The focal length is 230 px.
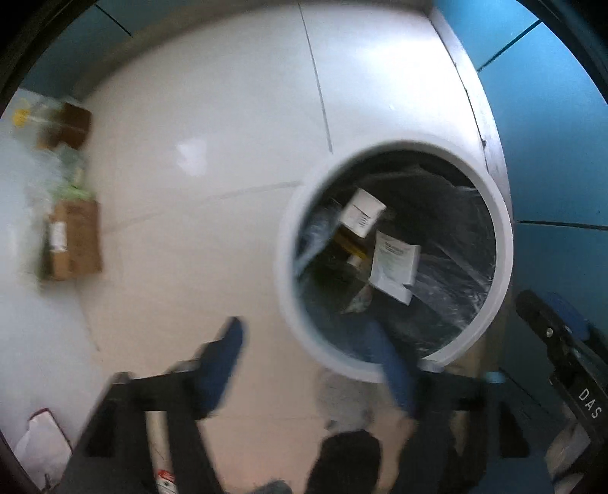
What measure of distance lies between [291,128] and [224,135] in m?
0.07

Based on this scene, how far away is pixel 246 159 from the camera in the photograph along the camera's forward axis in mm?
203

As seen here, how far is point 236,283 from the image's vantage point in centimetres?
21.6

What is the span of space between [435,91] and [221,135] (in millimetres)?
237

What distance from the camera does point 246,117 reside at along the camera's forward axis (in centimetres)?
19.8

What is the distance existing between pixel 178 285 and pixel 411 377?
225 mm

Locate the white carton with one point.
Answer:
[363, 211]

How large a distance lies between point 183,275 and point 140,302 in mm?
79

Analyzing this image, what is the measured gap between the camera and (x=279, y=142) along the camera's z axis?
0.20 metres

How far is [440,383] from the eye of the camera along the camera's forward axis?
0.06 metres

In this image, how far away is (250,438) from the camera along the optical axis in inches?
9.12

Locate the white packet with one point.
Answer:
[395,262]

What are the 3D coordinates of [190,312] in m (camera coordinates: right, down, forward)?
(-0.120, 0.059, 0.220)

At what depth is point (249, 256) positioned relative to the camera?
0.21m

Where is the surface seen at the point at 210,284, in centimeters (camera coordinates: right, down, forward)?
(-9.3, 2.8, 21.6)

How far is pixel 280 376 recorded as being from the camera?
0.722 ft
